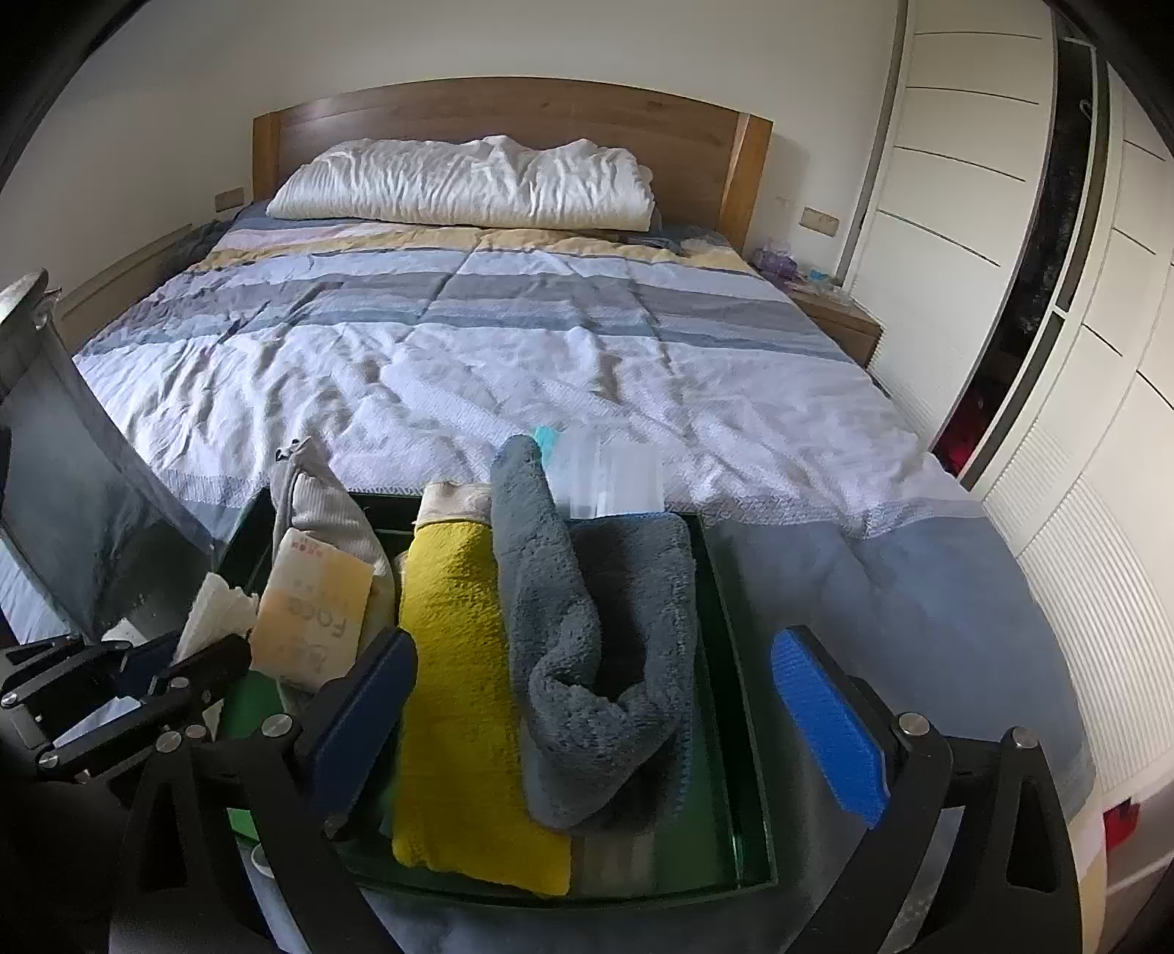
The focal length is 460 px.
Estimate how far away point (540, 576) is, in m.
0.15
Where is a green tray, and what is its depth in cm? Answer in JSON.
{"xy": [715, 849], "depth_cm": 16.6}
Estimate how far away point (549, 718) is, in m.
0.11
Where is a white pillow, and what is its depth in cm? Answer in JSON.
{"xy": [499, 183], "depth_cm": 85.6}
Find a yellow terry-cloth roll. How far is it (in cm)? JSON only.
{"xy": [458, 813], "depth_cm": 13.6}
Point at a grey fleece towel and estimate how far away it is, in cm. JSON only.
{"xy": [617, 766], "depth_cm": 11.0}
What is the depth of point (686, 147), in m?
1.11
